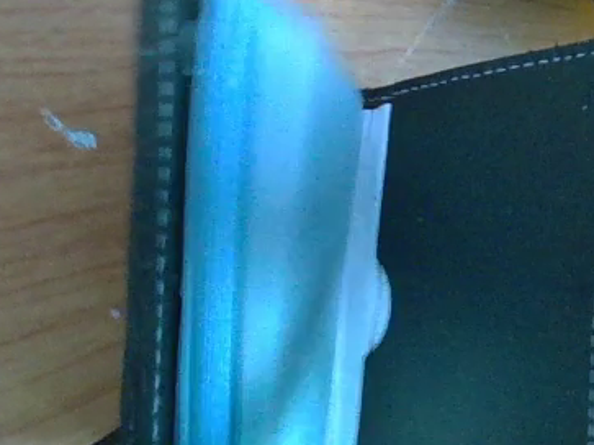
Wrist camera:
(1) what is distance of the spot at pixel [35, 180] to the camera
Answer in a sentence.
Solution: I'd estimate 118 mm.
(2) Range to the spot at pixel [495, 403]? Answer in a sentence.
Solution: Its depth is about 112 mm.
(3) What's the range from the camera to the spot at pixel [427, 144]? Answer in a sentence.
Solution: Its depth is about 134 mm.
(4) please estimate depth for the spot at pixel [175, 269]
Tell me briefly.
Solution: Roughly 86 mm from the viewpoint.
